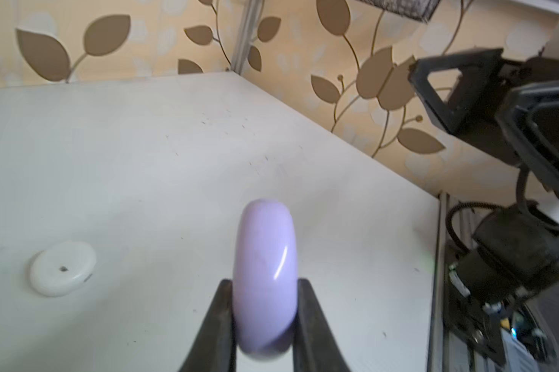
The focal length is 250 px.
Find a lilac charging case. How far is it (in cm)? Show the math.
Pixel: (264, 267)
Endpoints: (232, 278), (297, 279)
Span in the image = √((297 - 232)² + (279 - 278)²) = 65 px
True span ≈ 2.1 cm
Distance = focal length × true span / span in the image = 250 × 2.1 / 65 = 8.1 cm
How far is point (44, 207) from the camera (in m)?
0.284
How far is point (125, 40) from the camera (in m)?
0.571
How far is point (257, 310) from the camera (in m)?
0.076
